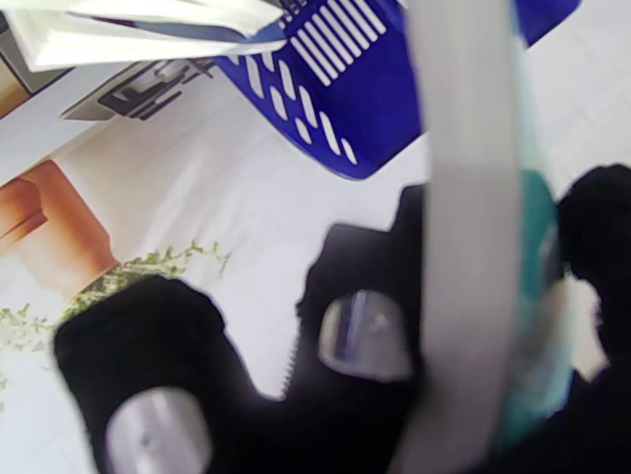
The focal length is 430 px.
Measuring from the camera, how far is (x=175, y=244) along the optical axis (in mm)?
443

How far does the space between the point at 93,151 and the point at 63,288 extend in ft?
0.455

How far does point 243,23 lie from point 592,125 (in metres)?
0.399

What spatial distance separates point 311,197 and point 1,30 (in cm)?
34.6

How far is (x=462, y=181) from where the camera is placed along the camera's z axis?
5.8cm

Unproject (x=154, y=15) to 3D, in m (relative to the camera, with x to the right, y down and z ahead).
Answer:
(-0.061, -0.084, 0.163)

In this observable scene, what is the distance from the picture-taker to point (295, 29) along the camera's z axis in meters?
0.321

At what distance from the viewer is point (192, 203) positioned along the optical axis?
447 mm

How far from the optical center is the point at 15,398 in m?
0.420

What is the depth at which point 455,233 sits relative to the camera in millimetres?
59

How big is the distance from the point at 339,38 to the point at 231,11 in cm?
14.7

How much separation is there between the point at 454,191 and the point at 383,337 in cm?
2.3

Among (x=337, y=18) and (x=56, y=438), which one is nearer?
(x=337, y=18)

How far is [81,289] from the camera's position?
1.423ft

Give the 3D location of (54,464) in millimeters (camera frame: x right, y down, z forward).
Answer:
(-239, 208, 414)

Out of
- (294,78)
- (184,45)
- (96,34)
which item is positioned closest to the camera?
(96,34)

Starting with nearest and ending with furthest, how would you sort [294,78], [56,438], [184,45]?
[184,45] → [294,78] → [56,438]

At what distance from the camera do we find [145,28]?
16.5cm

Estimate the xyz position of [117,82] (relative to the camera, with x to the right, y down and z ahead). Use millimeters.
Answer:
(-199, -157, 441)

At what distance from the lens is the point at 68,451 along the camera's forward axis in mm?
417

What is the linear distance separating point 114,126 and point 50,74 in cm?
8.3

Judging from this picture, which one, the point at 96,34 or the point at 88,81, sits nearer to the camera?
the point at 96,34
